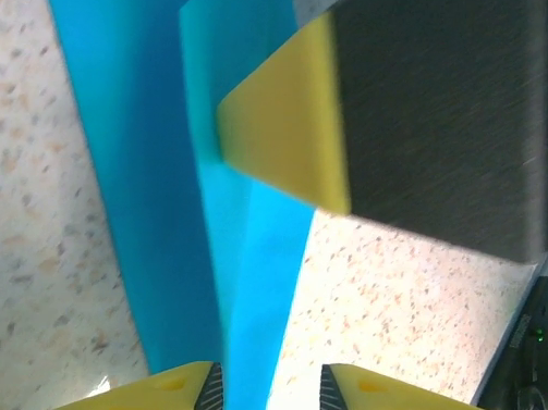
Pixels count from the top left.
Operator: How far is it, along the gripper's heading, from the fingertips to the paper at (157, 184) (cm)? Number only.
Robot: 4.1
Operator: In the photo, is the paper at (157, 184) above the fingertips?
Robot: yes
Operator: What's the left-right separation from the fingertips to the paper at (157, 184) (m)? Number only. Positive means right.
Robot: -0.032
